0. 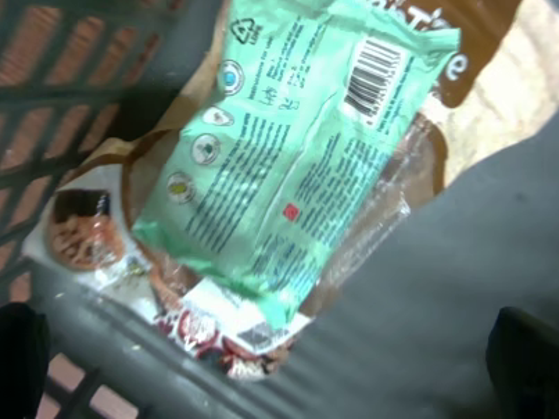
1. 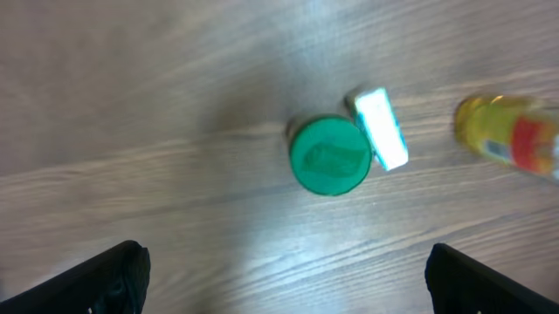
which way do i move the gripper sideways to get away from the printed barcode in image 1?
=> left
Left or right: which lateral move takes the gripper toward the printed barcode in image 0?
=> right
